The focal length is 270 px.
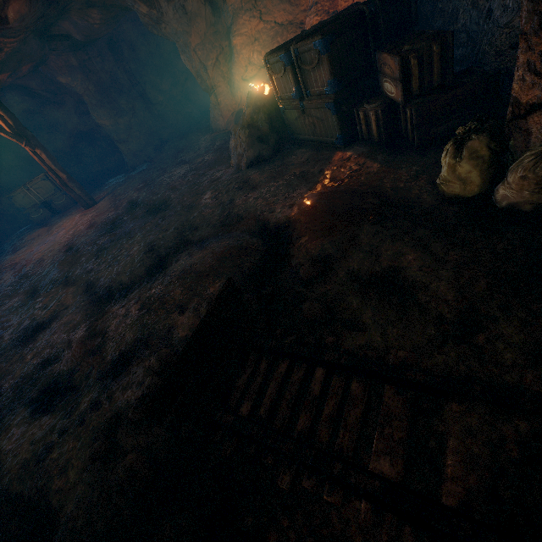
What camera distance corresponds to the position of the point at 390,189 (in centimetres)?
370

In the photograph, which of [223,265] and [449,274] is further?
[223,265]

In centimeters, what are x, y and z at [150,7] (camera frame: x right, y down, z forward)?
(-377, -824, 846)

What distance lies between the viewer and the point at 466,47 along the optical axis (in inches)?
189

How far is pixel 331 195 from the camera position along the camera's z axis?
4.12 meters

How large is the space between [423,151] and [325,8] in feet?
20.3

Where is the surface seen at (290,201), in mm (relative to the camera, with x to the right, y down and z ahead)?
(336, -1179, 4574)

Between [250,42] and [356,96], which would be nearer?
[356,96]

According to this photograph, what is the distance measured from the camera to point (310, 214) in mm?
3875

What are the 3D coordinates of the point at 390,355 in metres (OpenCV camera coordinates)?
(0.96, 0.68, 2.18)

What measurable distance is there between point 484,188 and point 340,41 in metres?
3.47

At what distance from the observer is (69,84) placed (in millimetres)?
11820

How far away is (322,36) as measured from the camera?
165 inches

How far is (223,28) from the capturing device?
30.4ft

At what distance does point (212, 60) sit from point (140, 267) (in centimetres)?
850

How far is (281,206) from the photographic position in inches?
182

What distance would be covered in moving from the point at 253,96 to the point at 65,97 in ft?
39.9

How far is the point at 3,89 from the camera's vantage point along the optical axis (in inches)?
484

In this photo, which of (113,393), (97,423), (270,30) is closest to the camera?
(97,423)

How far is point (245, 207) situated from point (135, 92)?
13186mm

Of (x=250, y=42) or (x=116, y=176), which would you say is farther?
(x=116, y=176)

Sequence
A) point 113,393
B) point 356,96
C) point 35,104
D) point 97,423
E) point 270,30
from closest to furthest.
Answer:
point 97,423 < point 113,393 < point 356,96 < point 270,30 < point 35,104

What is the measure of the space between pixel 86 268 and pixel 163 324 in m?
4.28
